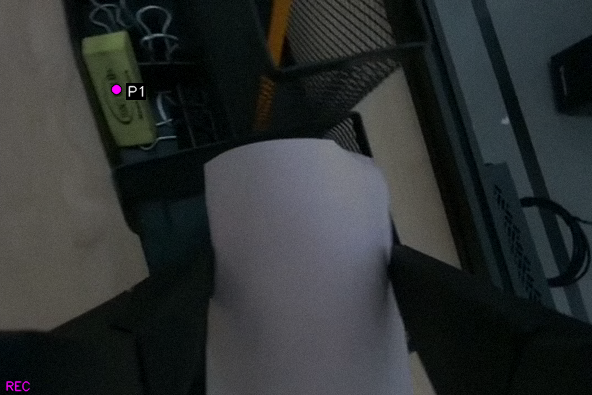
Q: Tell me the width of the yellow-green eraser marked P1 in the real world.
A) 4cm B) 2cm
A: B)
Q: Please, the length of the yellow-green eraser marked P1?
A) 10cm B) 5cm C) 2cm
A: B)
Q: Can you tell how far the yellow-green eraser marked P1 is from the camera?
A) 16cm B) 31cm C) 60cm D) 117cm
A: A)
